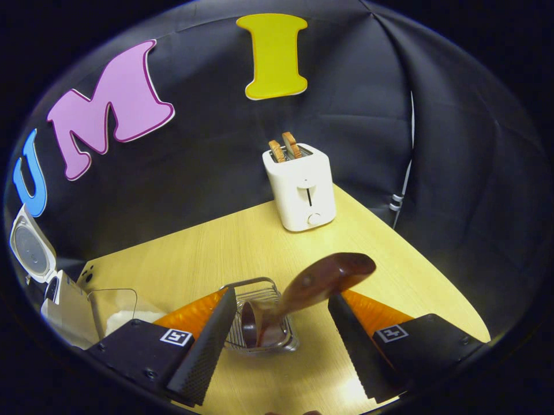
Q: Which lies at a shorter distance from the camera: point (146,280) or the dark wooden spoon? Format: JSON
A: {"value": "dark wooden spoon"}
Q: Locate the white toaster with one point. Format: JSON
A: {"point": [303, 190]}
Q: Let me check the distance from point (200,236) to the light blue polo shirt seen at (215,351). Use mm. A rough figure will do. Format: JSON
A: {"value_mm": null}
